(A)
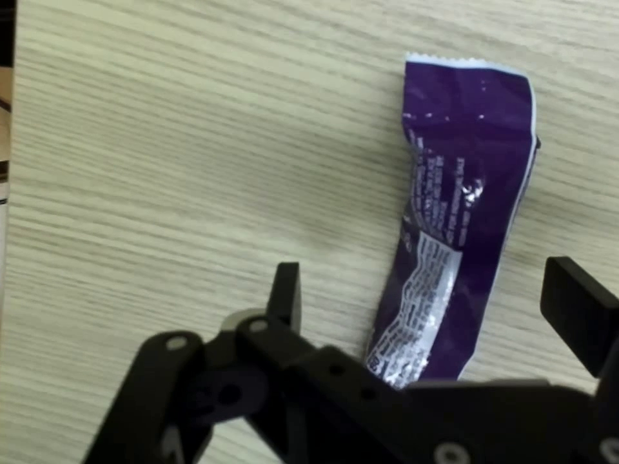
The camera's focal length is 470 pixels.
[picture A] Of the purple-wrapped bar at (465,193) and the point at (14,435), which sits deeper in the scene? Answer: The point at (14,435) is farther.
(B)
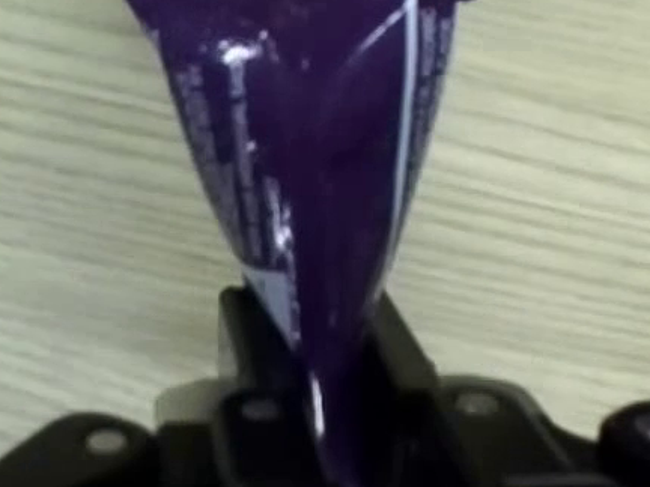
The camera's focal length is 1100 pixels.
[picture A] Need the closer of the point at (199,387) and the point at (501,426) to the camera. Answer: The point at (501,426), by the look of it.
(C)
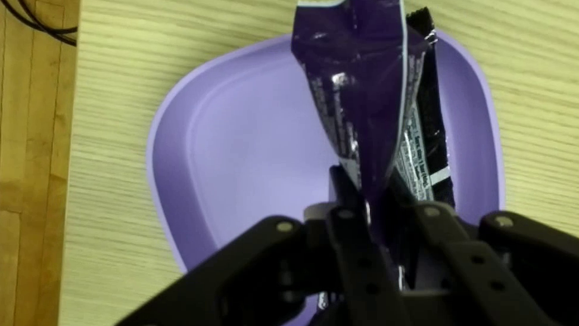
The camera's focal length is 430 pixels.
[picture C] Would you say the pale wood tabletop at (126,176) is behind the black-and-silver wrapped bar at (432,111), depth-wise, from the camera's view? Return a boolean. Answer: true
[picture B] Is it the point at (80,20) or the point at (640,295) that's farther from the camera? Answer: Looks like the point at (640,295).
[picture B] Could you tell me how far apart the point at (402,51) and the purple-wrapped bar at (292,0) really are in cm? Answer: Best guess: 1.5cm.
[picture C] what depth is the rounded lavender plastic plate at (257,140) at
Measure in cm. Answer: 25.2cm from the camera.
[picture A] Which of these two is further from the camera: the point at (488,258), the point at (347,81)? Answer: The point at (347,81) is more distant.
